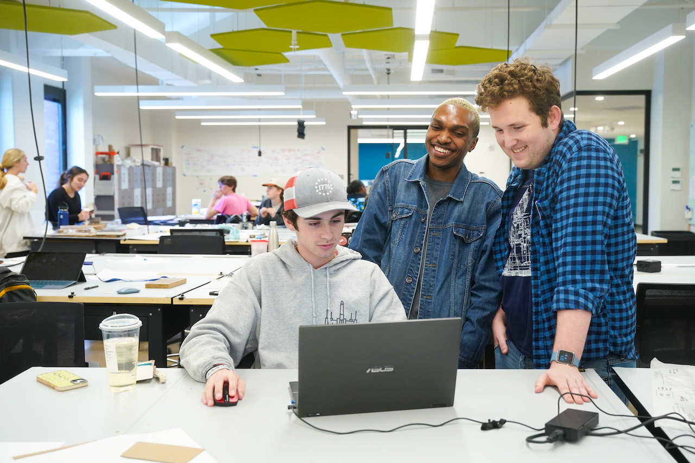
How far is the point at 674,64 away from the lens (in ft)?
26.2

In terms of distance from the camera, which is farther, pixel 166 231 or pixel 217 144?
pixel 217 144

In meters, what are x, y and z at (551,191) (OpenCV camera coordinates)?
(0.58, -0.11, 1.55)

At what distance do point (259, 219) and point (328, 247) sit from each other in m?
5.36

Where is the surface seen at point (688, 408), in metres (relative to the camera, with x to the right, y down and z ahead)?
(0.82, 0.43, 1.32)

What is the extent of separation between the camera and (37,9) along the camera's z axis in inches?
170

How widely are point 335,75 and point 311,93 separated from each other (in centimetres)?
201

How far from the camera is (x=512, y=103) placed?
1.55 meters

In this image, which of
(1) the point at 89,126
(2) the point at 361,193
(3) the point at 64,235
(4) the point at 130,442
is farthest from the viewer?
(1) the point at 89,126

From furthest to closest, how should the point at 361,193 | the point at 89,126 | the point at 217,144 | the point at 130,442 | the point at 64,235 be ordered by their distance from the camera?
the point at 217,144
the point at 89,126
the point at 361,193
the point at 64,235
the point at 130,442

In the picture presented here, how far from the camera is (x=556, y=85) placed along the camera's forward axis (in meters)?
1.56

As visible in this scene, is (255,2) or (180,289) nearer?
(180,289)

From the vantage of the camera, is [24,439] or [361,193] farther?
[361,193]

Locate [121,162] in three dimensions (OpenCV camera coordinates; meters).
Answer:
(-4.11, -1.26, 10.00)

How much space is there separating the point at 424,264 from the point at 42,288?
2.13 metres

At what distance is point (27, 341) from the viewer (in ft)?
6.65

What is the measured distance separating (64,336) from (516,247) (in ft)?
5.44

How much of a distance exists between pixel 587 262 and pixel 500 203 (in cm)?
65

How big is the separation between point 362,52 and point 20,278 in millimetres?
6378

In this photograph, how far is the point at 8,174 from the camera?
5082 mm

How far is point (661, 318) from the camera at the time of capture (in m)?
2.21

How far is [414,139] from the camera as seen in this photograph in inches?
507

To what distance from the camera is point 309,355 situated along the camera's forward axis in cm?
117
